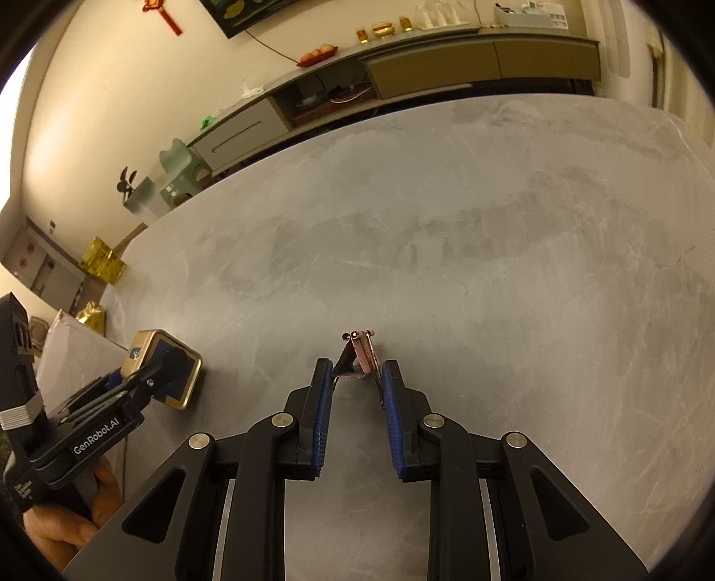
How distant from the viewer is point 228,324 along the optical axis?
0.685 feet

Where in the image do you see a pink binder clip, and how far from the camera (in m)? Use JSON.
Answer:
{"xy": [357, 355], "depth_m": 0.128}

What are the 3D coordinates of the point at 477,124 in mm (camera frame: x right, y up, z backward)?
(123, 172, -216)

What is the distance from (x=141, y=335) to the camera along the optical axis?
169 mm

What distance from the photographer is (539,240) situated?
0.14 metres

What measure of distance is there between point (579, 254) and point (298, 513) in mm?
216

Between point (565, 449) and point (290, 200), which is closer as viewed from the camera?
point (565, 449)

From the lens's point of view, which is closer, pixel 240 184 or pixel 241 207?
pixel 241 207

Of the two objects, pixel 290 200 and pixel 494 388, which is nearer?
pixel 494 388

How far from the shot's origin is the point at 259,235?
255 millimetres

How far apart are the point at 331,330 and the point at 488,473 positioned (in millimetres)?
122

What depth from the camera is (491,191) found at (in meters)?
0.17

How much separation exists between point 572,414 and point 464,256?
0.11m

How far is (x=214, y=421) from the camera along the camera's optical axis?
165 mm

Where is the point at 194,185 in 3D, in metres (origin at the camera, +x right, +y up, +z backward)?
(-1.095, 0.757, -1.544)

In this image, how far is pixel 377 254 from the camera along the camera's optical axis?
0.592 feet

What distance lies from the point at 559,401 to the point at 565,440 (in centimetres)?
1.9

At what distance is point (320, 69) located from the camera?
91.6cm
